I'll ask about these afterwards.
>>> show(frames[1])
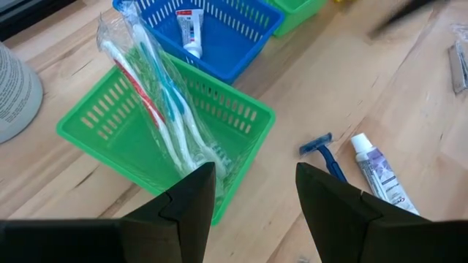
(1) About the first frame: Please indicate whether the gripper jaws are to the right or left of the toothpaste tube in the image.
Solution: Left.
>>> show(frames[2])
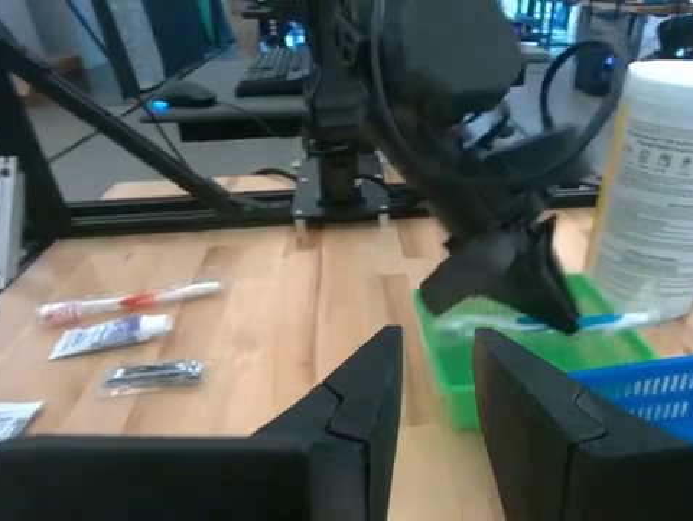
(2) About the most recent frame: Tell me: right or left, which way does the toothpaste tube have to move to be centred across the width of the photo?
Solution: Right.
